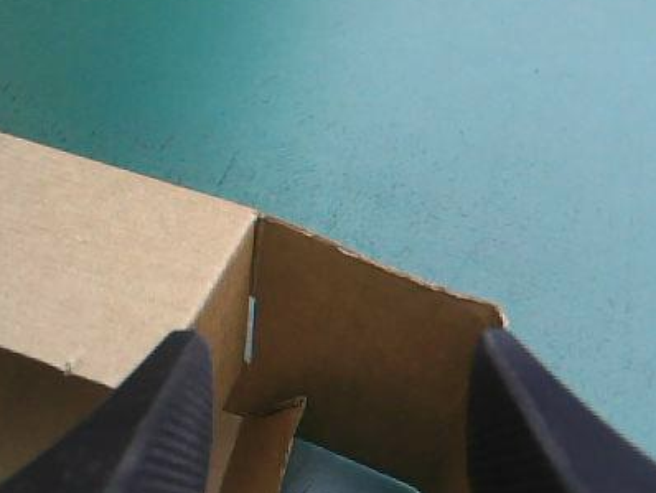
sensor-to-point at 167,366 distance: 0.106m.
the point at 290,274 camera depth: 0.339m.
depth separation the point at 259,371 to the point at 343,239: 0.121m.
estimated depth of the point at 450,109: 0.587m.
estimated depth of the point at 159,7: 0.611m.
